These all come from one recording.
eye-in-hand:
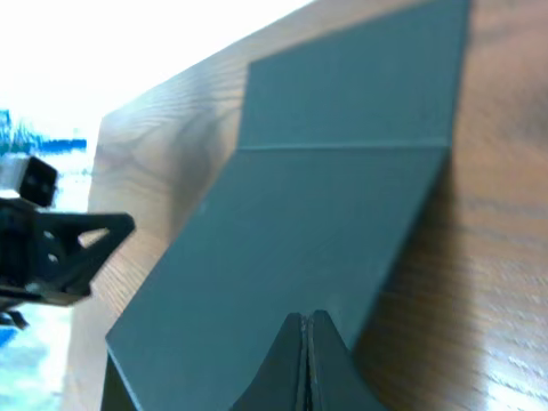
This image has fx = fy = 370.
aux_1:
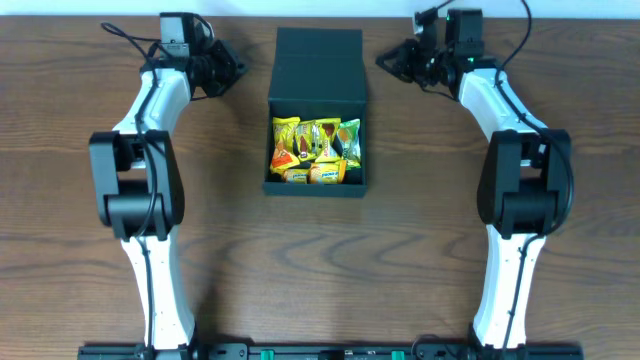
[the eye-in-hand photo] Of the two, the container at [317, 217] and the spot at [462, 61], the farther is the container at [317, 217].
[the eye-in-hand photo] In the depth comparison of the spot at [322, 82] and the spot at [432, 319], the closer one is the spot at [432, 319].
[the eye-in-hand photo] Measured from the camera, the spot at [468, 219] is 150 millimetres away.
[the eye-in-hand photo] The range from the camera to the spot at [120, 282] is 580 millimetres.
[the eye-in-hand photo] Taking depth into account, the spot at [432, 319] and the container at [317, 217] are 75 millimetres apart.
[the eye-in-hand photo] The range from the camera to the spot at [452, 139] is 160 millimetres.
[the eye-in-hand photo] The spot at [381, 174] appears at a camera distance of 183 millimetres.
